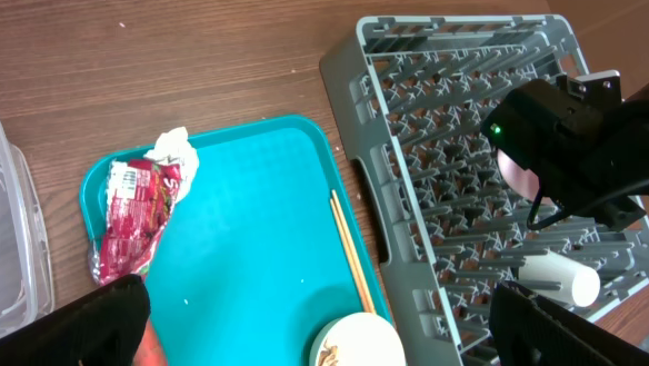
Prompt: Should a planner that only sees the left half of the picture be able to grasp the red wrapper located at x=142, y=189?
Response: Yes.

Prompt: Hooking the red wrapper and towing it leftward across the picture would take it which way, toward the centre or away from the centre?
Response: Away from the centre.

